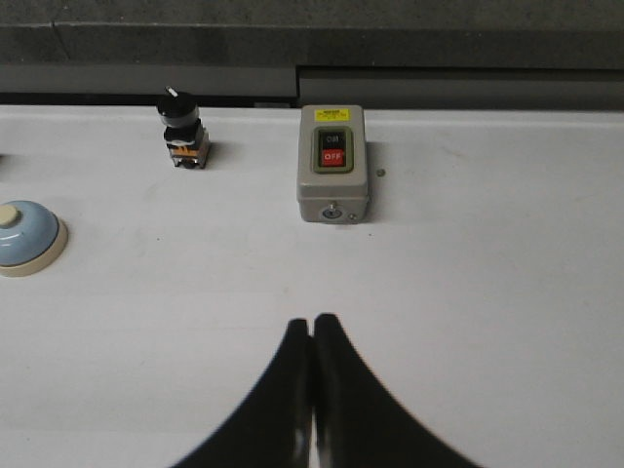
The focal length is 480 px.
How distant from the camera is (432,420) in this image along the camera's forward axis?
31.6cm

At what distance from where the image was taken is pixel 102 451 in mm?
308

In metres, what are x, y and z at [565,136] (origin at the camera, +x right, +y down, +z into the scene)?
(0.255, -0.086, 0.482)

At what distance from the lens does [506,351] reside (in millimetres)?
344

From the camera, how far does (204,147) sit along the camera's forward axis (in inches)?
18.04

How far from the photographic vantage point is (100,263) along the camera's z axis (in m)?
0.396

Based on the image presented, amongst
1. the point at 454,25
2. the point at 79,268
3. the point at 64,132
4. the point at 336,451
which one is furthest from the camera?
the point at 64,132

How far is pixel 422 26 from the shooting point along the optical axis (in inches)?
17.01

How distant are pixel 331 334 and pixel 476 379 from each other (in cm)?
27.0

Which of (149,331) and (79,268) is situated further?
(79,268)

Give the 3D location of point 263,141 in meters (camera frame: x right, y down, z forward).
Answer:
(-0.045, -0.081, 0.483)

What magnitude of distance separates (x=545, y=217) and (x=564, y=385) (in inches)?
5.88

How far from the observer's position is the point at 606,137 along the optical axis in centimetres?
48.0

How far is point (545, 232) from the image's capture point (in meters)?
0.409

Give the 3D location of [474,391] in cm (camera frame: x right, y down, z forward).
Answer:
(11.2, 11.4, 32.6)

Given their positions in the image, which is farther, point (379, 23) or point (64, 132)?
point (64, 132)

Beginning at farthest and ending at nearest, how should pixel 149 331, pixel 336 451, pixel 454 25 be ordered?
pixel 454 25
pixel 149 331
pixel 336 451

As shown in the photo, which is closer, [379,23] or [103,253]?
[103,253]

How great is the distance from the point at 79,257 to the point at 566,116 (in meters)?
0.486

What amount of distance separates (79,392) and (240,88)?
324 mm

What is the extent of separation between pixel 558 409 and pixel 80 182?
430 mm

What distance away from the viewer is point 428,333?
353 millimetres

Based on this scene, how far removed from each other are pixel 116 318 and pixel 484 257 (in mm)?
293
